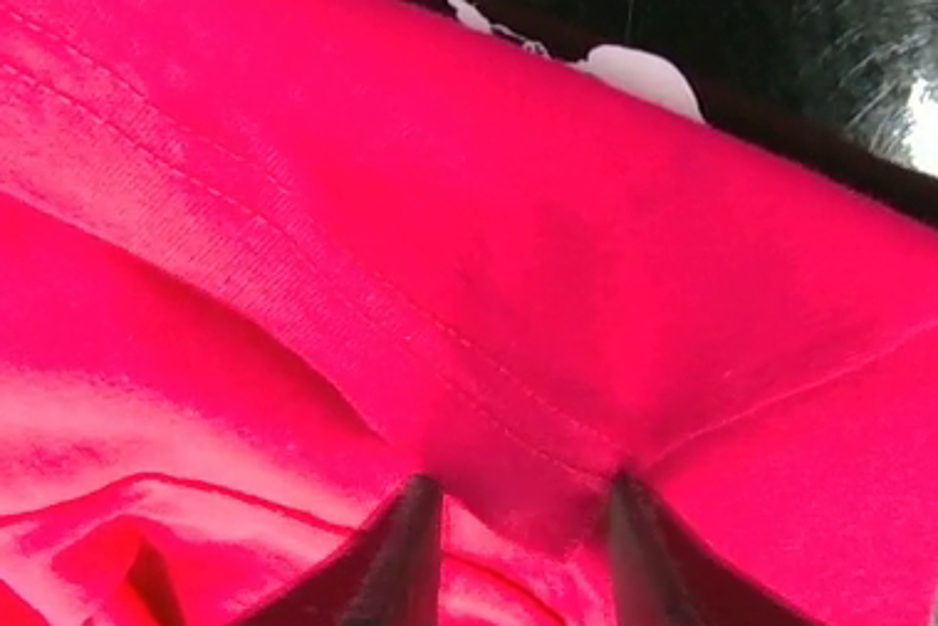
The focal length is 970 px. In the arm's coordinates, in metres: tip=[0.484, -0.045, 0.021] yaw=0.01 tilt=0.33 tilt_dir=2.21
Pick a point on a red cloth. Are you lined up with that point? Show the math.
Red cloth: pixel (154, 243)
Going straight down, the gripper lands at: (523, 498)
Error right in the image ≈ -0.049 m
Error up in the image ≈ 0.041 m
Image right, in the arm's axes = (cos(yaw), sin(yaw)) = (cos(0.01), sin(0.01)) = (1.000, 0.010)
Image up, in the arm's axes = (-sin(yaw), cos(yaw)) = (-0.010, 1.000)
Move = error right × image right + error up × image up = -0.049 × (1.000, 0.010) + 0.041 × (-0.010, 1.000) = (-0.049, 0.041) m
Target = tip + move = (0.484, -0.045) + (-0.049, 0.041) = (0.435, -0.004) m
Length of the move = √((-0.049)² + 0.041²) = 0.064 m
Lined up (within 0.02 m)? 0.064 ≥ 0.02, so no
